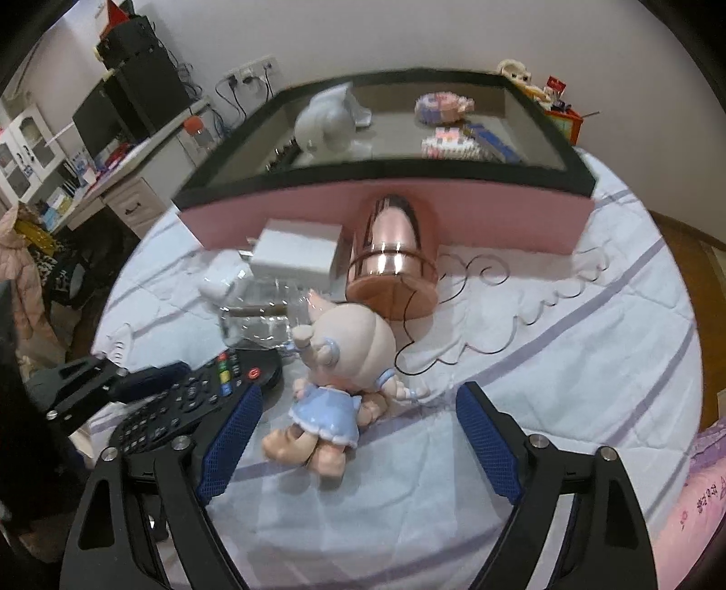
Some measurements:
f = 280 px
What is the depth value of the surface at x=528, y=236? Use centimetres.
In camera coordinates, the surface at x=528, y=236 has a depth of 13.8 centimetres.
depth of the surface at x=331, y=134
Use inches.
The surface at x=331, y=134 lies at roughly 6.3 inches from the camera.
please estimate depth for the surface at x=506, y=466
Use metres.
Looking through the camera, the surface at x=506, y=466 is about 0.065 metres away.
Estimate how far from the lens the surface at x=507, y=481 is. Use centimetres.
From the lens, the surface at x=507, y=481 is about 6.2 centimetres away.
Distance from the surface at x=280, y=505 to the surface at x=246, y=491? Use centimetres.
A string stretched from the surface at x=246, y=491 to the surface at x=280, y=505 would measure 2.0 centimetres.
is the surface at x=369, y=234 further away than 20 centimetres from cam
No.
